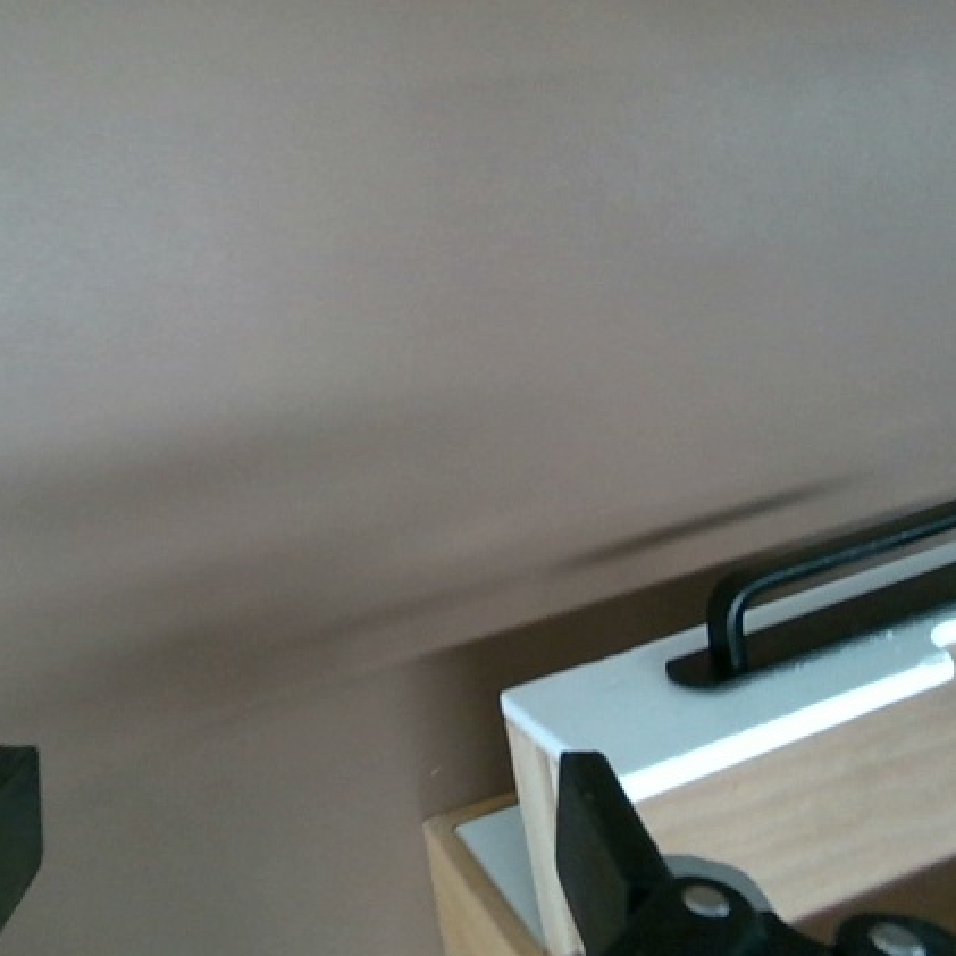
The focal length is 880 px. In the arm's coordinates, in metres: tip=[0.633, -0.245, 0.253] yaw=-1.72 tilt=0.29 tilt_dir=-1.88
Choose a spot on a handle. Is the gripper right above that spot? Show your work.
Handle: at (877, 537)
Going straight down, the gripper lands at: (177, 501)
Offset right in the image: about 0.261 m
Offset up in the image: about -0.007 m
Image right, in the arm's axes = (cos(yaw), sin(yaw)) = (cos(-1.72), sin(-1.72)) = (-0.149, -0.989)
Image up, in the arm's axes = (-sin(yaw), cos(yaw)) = (0.989, -0.149)
Move = offset right * image right + offset up * image up = 0.261 * (-0.149, -0.989) + (-0.007) * (0.989, -0.149) = (-0.046, -0.257) m
Goal = tip + move = (0.633, -0.245) + (-0.046, -0.257) = (0.587, -0.502) m
Length of the move = sqrt((-0.046)^2 + (-0.257)^2) = 0.261 m
Lined up (within 0.02 m)? 0.261 >= 0.02, so no
